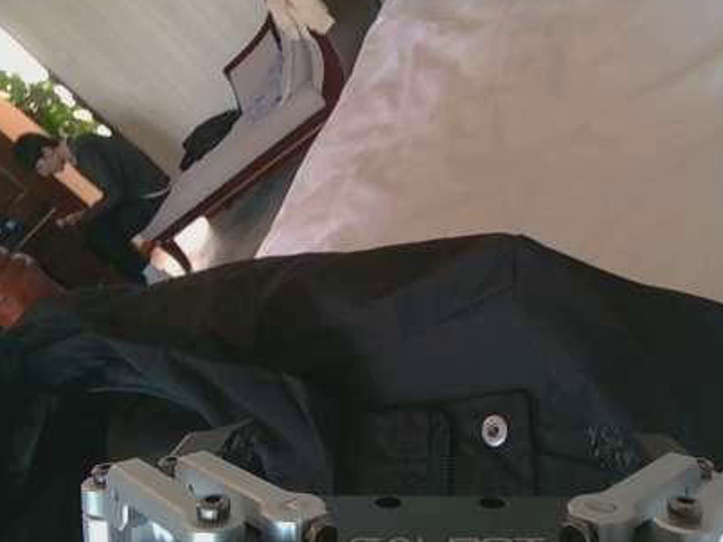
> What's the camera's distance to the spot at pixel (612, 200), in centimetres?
around 45.6cm
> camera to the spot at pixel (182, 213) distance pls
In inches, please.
around 154.0in
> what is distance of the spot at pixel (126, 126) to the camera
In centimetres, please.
around 461.1cm
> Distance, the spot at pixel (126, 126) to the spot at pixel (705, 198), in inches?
around 182.6in
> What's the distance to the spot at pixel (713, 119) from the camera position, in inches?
around 17.2in
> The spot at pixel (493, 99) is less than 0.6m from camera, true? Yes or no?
no
